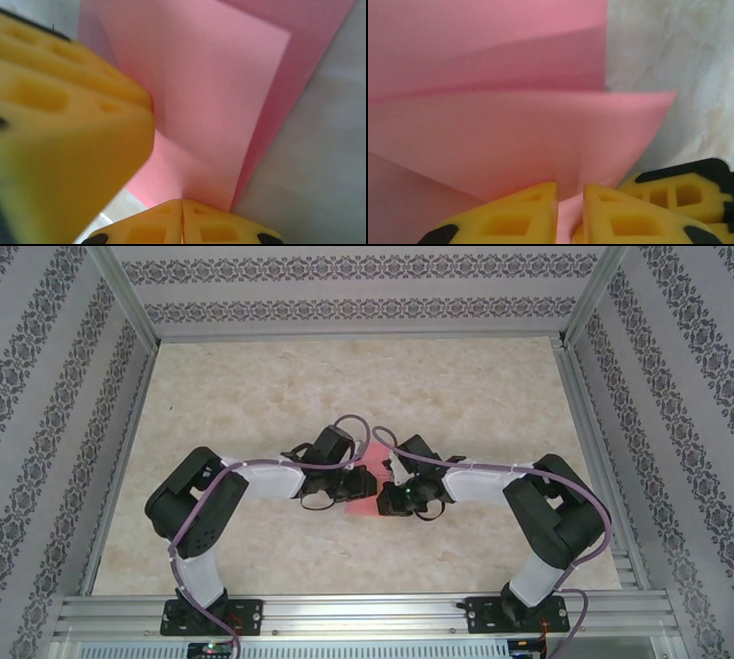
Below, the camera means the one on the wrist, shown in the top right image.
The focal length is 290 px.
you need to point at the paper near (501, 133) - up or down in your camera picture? Up.
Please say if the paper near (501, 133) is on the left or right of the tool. Left.
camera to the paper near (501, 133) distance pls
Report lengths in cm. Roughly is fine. 9 centimeters.
